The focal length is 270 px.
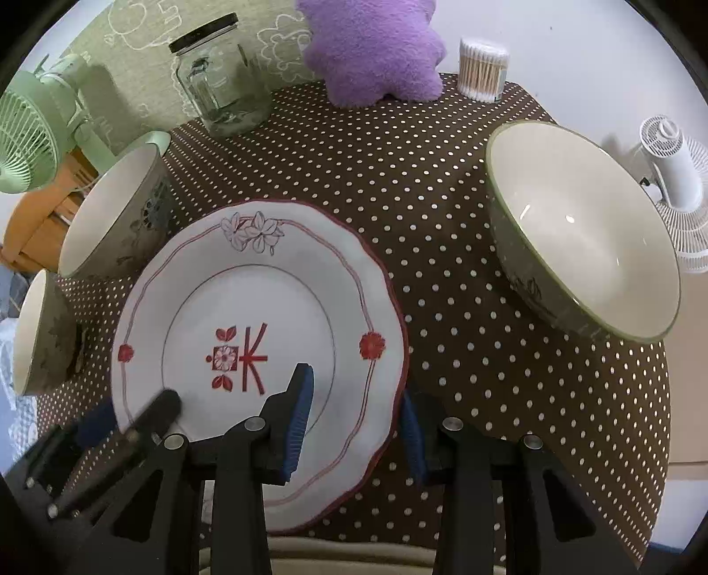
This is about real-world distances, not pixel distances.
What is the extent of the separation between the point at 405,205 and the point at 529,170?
84 millimetres

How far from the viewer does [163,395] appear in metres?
0.119

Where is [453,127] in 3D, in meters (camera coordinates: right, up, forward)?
(0.092, 0.158, 0.198)

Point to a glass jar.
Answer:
(221, 89)

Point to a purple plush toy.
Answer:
[376,53]

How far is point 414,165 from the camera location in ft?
0.599

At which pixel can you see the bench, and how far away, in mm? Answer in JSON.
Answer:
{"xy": [443, 288], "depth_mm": 144}

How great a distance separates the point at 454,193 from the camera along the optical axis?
168 mm

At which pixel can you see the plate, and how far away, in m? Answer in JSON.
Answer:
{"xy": [266, 310], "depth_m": 0.145}

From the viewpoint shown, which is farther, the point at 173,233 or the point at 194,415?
the point at 173,233

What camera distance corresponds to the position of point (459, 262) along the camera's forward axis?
0.149 meters

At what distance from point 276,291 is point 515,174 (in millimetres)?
140

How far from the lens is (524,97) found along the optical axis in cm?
21.9

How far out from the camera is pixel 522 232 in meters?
0.075

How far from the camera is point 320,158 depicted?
0.648 feet

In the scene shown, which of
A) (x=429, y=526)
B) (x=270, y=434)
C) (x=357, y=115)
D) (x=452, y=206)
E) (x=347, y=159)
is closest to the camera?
(x=270, y=434)

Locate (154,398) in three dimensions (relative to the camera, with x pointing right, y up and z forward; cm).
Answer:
(-11.8, -5.8, 12.5)

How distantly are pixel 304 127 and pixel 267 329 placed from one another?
0.200 meters

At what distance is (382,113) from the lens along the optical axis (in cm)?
21.5

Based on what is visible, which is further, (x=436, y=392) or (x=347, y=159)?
(x=347, y=159)

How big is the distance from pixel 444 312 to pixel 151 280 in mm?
177
